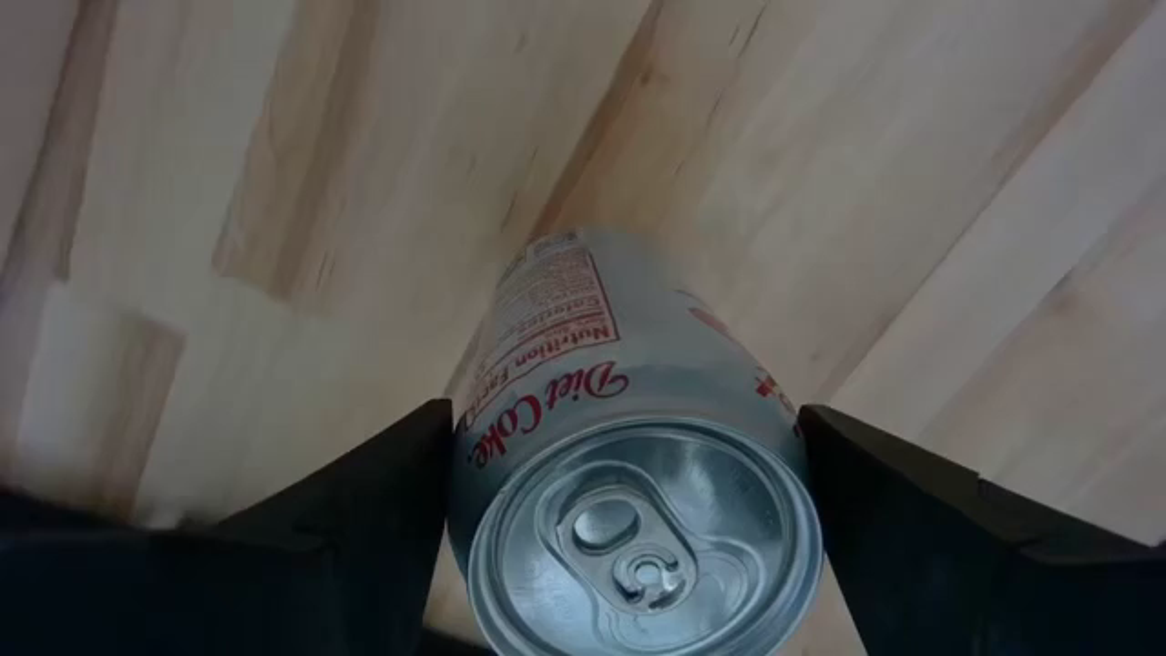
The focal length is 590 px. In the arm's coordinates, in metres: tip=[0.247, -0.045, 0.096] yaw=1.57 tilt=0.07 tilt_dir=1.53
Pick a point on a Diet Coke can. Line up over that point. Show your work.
Diet Coke can: at (629, 492)
Where the gripper would land: (641, 436)
Offset right in the image: about -0.005 m
Offset up in the image: about 0.004 m
Image right, in the arm's axes = (cos(yaw), sin(yaw)) = (cos(1.57), sin(1.57)) = (0.001, 1.000)
Image up, in the arm's axes = (-sin(yaw), cos(yaw)) = (-1.000, 0.001)
Move = offset right * image right + offset up * image up = -0.005 * (0.001, 1.000) + 0.004 * (-1.000, 0.001) = (-0.004, -0.005) m
New position = tip + move = (0.247, -0.045) + (-0.004, -0.005) = (0.243, -0.050) m
Length of the move = sqrt((-0.004)^2 + (-0.005)^2) = 0.006 m
Lined up already (within 0.02 m)? 0.006 < 0.02, so yes
